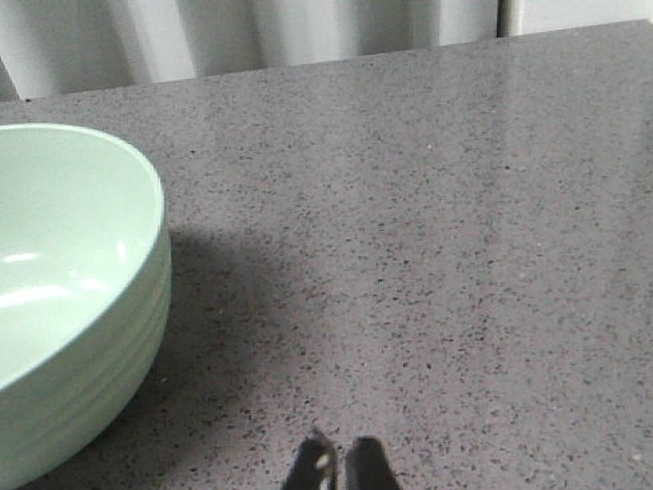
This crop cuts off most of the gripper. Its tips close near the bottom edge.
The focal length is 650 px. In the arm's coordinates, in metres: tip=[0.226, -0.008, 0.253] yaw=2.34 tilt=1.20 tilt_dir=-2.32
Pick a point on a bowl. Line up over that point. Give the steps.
Bowl: at (39, 247)
Where the gripper would land: below the image
Gap right in the image ≈ -0.171 m
Gap up in the image ≈ 0.223 m
Image right, in the arm's axes = (cos(yaw), sin(yaw)) = (cos(2.34), sin(2.34)) = (-0.696, 0.718)
Image up, in the arm's axes = (-sin(yaw), cos(yaw)) = (-0.718, -0.696)
Move = gap right × image right + gap up × image up = -0.171 × (-0.696, 0.718) + 0.223 × (-0.718, -0.696) = (-0.041, -0.278) m
New position = tip + move = (0.226, -0.008) + (-0.041, -0.278) = (0.185, -0.286) m
Length of the move = √((-0.041)² + (-0.278)²) = 0.281 m
Lined up before the move (within 0.02 m)? 0.281 ≥ 0.02, so no
